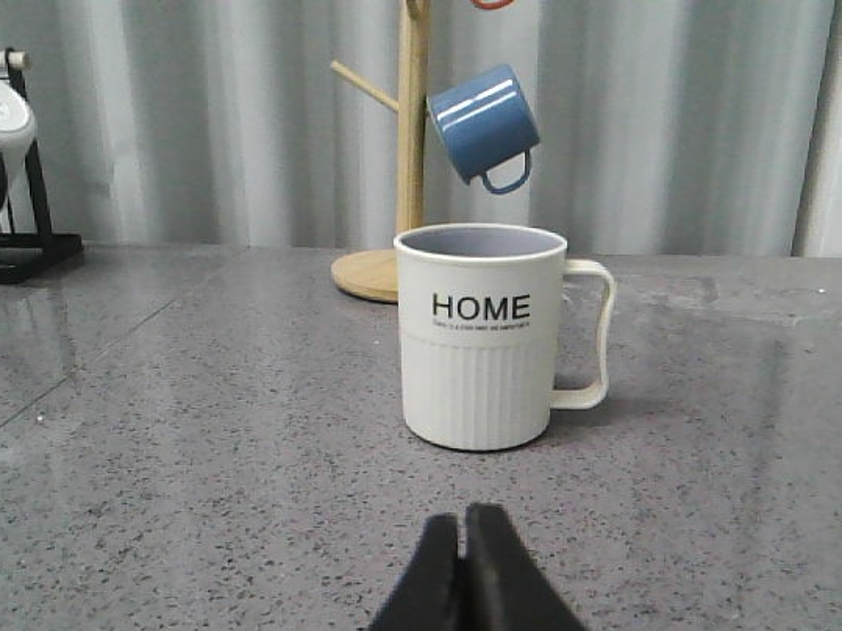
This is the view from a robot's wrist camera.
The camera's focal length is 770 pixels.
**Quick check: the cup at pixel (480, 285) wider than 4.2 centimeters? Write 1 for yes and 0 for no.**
1

